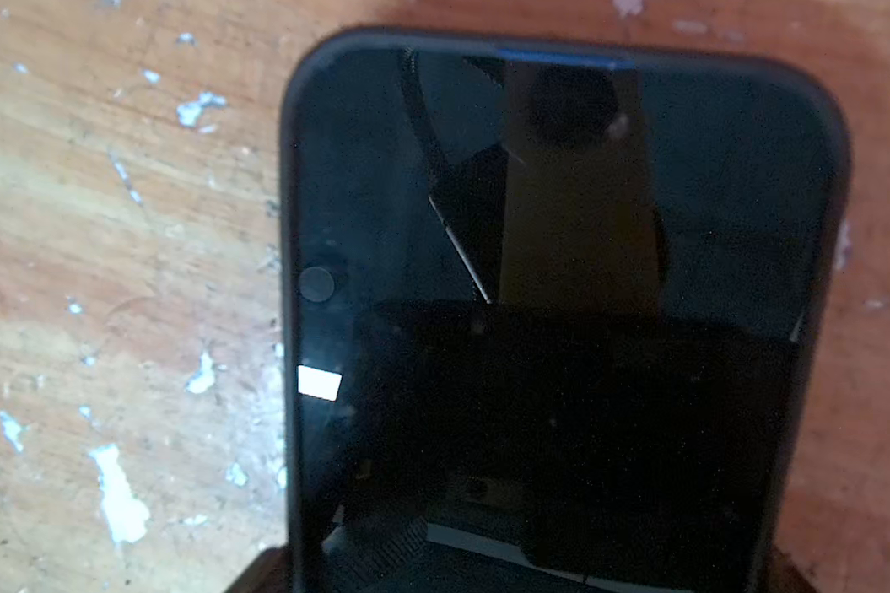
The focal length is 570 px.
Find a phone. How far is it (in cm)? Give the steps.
Pixel: (572, 502)
Edges: (288, 400), (801, 400)
Apparent size = 801 - 288 = 513 px
True size ≈ 7.7 cm
Distance from the camera = focal length · true size / apparent size = 570 · 7.7 / 513 = 8.6 cm
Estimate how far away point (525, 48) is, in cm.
7.9
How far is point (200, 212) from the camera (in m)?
0.10
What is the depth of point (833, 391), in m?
0.09
